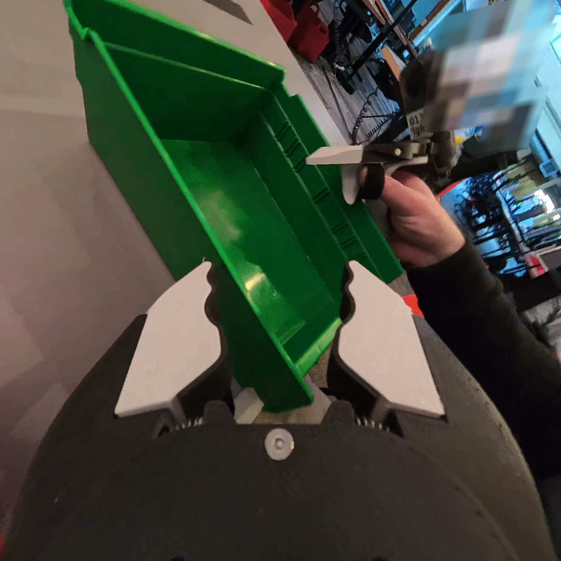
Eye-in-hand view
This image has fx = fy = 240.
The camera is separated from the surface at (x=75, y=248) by 0.176 metres.
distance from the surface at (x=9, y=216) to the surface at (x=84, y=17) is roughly 0.133 metres
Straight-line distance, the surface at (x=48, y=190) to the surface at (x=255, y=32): 0.573 metres.
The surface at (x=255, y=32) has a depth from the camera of 0.500 metres.
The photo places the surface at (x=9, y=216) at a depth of 0.160 metres.
